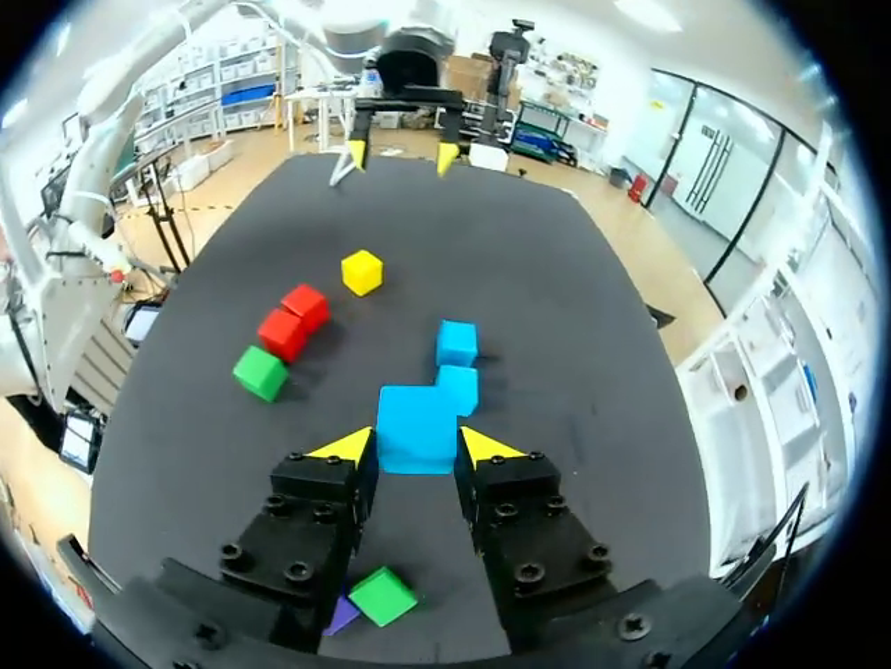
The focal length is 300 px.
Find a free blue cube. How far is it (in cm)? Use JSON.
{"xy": [415, 431], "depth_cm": 10.2}
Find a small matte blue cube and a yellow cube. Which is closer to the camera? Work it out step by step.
Small matte blue cube: at (455, 340), depth ≈ 24.8 cm
Yellow cube: at (364, 271), depth ≈ 28.8 cm
Comparison: 24.8 < 28.8
Closer: small matte blue cube
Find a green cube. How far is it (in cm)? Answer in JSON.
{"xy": [261, 372], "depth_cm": 20.1}
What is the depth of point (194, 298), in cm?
26.8
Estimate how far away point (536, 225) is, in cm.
46.2
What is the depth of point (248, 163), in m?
2.238
